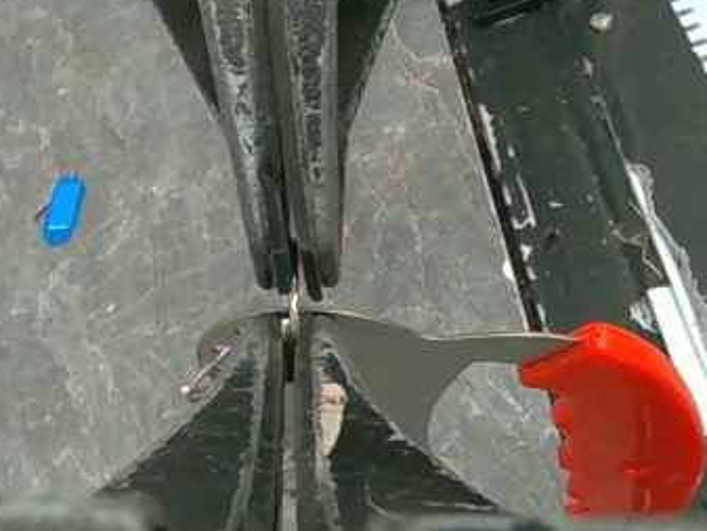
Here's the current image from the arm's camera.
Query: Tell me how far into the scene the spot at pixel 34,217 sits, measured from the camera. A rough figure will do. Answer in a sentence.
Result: Seen from the camera, the spot at pixel 34,217 lies at a depth of 0.57 m.
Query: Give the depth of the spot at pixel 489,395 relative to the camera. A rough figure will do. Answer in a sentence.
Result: Relative to the camera, the spot at pixel 489,395 sits at a depth of 0.42 m.
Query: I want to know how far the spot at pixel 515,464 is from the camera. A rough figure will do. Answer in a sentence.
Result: The distance between the lens and the spot at pixel 515,464 is 0.40 m.
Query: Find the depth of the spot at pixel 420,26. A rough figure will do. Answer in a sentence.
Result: Seen from the camera, the spot at pixel 420,26 lies at a depth of 0.54 m.
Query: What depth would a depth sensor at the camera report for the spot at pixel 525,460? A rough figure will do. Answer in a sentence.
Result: The camera is separated from the spot at pixel 525,460 by 0.40 m.
